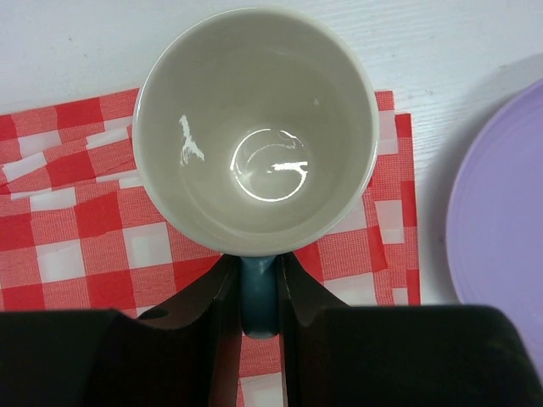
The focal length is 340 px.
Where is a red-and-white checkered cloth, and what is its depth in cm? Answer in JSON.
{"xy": [87, 243], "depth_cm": 22.8}
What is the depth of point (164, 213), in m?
0.111
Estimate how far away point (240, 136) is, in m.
0.151
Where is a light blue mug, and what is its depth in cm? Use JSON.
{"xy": [255, 131], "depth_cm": 15.2}
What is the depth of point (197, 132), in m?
0.133
